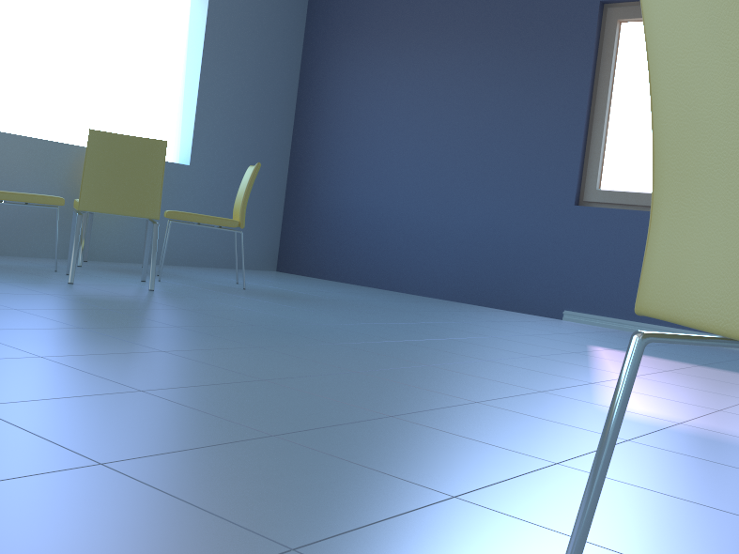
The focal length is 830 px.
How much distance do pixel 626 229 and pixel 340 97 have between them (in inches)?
98.6

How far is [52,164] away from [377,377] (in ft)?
11.7

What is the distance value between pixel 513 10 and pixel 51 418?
4678 mm

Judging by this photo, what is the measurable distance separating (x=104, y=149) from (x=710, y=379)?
2718 millimetres

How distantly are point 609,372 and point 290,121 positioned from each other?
4.24m

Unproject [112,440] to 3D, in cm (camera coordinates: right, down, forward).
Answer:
(-41, 26, 136)

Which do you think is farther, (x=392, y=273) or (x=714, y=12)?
(x=392, y=273)

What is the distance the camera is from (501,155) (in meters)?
5.43

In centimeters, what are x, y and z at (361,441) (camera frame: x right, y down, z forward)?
(-2, 30, 154)

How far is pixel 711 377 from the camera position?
314 cm

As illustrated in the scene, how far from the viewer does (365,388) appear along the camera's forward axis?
81.7 inches

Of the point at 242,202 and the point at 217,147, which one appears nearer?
the point at 242,202

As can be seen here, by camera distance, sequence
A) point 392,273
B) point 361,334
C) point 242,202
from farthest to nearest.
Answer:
point 392,273
point 242,202
point 361,334

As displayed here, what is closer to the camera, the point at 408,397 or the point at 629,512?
the point at 629,512

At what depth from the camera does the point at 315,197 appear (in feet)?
21.1

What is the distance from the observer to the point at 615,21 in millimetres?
5016

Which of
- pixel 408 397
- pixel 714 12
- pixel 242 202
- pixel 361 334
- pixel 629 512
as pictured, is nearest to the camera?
pixel 714 12

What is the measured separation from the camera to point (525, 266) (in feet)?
17.4

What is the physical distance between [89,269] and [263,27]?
8.32 feet

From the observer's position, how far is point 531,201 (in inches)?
208

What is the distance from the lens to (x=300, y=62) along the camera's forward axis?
6.59m

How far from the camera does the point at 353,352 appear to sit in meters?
2.67

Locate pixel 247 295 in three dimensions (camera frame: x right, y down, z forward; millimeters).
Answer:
(-620, 92, 4255)
